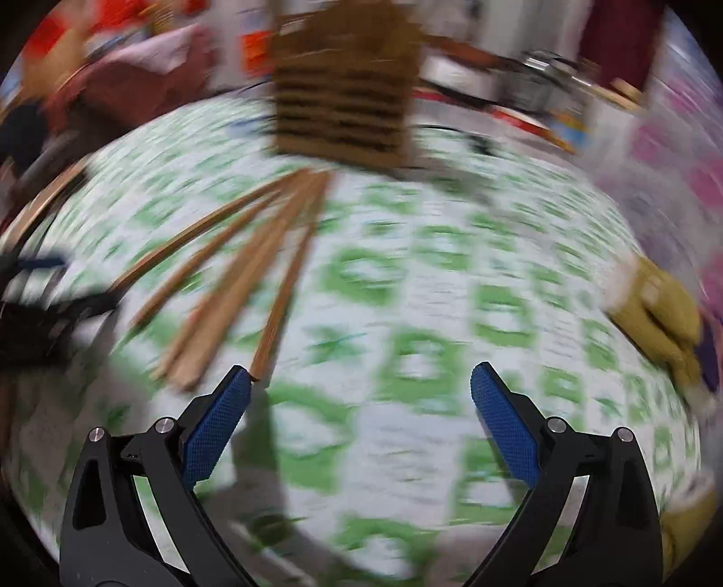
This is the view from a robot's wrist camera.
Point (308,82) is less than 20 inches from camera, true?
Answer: yep
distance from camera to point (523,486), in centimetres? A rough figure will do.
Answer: I'd estimate 9 centimetres.
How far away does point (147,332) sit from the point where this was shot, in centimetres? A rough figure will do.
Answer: It's about 12 centimetres away.
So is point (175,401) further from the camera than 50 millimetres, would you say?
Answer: yep
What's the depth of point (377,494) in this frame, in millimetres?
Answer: 91 millimetres, roughly.
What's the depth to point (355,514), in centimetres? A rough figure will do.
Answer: I'd estimate 8 centimetres.
